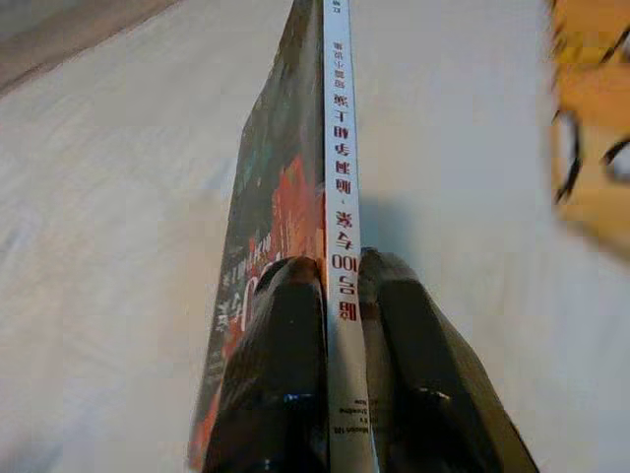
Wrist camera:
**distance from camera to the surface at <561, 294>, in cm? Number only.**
20.3

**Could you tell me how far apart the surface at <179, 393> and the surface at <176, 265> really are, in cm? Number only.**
9.5

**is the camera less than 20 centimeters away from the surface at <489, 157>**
Nope

